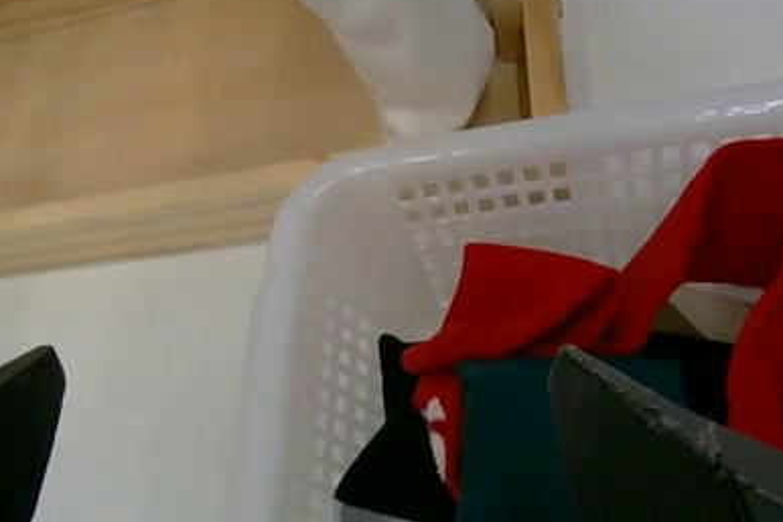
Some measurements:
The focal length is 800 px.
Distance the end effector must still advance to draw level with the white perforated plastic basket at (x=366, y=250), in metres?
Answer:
Approximately 0.145 m
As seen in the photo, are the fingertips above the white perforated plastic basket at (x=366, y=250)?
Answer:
No
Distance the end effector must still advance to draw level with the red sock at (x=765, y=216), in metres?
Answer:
Approximately 0.116 m
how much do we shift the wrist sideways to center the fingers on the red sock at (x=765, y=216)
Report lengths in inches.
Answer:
Right 6.6 in
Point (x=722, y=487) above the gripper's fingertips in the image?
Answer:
No
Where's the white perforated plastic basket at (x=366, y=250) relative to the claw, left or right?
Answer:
Right
